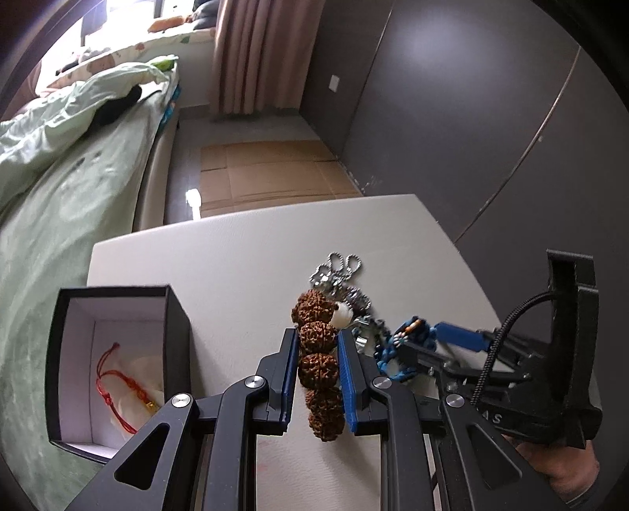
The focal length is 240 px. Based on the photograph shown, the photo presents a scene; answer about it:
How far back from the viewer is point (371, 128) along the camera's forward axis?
0.855m

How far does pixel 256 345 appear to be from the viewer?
0.588ft

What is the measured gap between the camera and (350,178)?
1.084 m

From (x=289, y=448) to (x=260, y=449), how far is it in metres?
0.021

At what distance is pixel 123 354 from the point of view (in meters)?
0.140

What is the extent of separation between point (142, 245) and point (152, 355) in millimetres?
118

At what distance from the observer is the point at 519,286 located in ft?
1.495

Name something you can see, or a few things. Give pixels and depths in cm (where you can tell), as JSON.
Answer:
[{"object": "desk", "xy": [236, 254], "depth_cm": 21.9}, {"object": "open black box", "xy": [117, 361], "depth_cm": 13.5}, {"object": "brown seed-bead bracelet", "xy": [318, 366]}]

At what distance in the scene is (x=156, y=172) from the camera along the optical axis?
546 millimetres

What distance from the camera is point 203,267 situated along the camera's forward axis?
0.204 meters

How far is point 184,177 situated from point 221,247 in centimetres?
91.8

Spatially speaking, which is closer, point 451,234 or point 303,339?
point 303,339

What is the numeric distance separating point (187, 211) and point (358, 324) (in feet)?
2.741

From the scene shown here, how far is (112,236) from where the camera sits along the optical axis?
24.5cm

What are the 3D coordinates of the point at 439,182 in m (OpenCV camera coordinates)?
(0.379, -0.279, 0.641)

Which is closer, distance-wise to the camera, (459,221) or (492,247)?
(492,247)

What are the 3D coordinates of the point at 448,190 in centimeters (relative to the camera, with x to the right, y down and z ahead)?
(39.4, -24.7, 61.5)

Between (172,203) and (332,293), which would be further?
(172,203)
